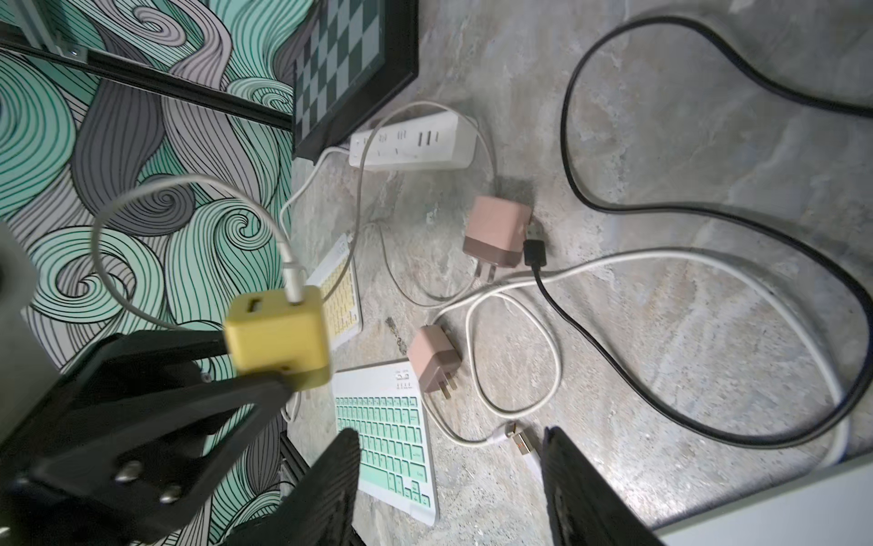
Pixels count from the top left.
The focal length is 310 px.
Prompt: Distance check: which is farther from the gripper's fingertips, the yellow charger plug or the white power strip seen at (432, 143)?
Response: white power strip

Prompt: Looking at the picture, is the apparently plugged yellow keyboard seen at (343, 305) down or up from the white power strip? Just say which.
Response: down

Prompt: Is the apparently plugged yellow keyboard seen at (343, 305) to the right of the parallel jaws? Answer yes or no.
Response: no

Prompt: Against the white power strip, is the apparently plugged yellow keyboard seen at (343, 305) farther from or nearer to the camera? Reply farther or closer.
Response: farther

